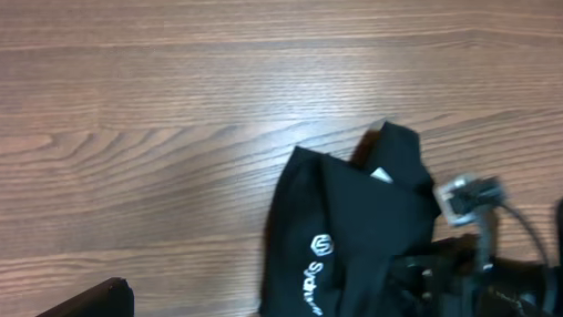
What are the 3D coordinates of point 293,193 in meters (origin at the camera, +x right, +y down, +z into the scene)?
(0.013, 0.038, 0.386)

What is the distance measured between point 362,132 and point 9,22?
1.268 feet

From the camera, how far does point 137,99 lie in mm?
396

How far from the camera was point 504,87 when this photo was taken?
1.428 ft

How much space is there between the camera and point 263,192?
403 millimetres

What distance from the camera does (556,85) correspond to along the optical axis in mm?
442

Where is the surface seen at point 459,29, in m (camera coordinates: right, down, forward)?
(0.220, -0.159, 0.433)

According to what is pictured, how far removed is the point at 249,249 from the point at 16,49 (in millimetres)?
316

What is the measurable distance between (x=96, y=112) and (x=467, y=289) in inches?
15.27

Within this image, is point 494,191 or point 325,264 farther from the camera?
point 325,264

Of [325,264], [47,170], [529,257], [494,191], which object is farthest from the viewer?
[529,257]

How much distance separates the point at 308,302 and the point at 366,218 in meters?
0.103

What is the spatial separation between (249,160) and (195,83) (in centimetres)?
10.2

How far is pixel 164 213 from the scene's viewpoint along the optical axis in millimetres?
393

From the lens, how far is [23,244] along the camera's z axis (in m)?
0.380

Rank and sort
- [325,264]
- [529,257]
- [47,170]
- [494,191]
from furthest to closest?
[529,257]
[47,170]
[325,264]
[494,191]

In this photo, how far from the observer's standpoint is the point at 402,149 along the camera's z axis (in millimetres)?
381

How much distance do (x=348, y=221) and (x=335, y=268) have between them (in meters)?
0.051

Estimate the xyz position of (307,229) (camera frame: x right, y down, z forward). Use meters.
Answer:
(0.027, 0.073, 0.365)

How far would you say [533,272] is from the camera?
25.3 cm

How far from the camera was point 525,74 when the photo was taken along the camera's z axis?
0.438 meters

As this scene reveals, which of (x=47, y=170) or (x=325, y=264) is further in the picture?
(x=47, y=170)

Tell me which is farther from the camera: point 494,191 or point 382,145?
point 382,145
